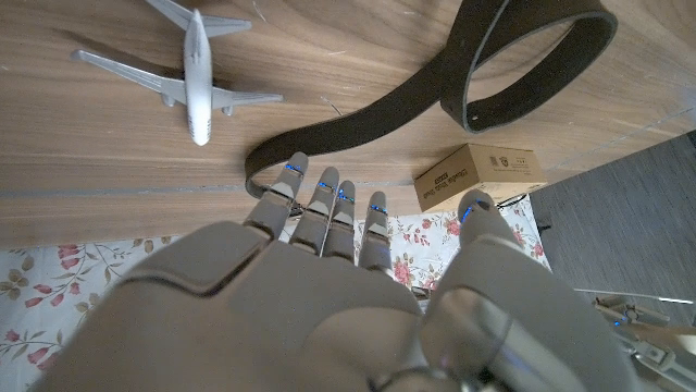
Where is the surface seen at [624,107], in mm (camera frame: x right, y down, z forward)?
(430, -142, 382)

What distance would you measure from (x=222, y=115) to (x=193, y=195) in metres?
0.203

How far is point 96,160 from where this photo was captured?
26.4cm

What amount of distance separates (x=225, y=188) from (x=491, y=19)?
1.259 ft

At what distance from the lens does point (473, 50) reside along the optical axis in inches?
5.97

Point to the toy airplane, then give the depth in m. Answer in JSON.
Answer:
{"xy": [196, 71], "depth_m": 0.165}

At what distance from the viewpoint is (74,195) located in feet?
1.050

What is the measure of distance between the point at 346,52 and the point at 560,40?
20.4cm

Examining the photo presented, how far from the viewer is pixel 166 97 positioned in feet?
0.651

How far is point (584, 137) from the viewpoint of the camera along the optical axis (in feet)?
1.539

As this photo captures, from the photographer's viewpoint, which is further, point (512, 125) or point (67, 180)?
point (512, 125)

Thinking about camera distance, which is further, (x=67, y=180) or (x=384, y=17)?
(x=67, y=180)

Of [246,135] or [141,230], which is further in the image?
[141,230]

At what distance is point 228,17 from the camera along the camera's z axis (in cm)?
15.8

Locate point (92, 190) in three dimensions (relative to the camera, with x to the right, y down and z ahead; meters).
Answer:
(-0.339, -0.017, 0.316)

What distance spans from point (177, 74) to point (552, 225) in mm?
2222

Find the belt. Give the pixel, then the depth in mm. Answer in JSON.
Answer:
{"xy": [359, 120], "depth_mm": 269}

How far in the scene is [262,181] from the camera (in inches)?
15.21

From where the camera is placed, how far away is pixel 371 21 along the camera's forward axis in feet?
0.579
